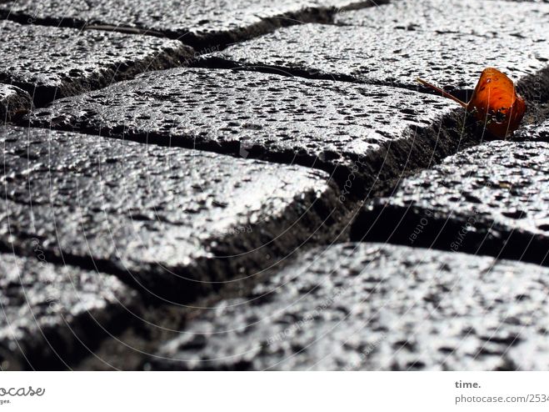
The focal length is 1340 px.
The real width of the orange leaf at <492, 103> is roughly 2.2 cm.
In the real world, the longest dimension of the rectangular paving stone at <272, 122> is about 17.2 cm.
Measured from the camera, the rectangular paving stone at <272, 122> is 52.0 cm away.
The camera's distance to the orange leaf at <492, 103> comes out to 54.8 cm.
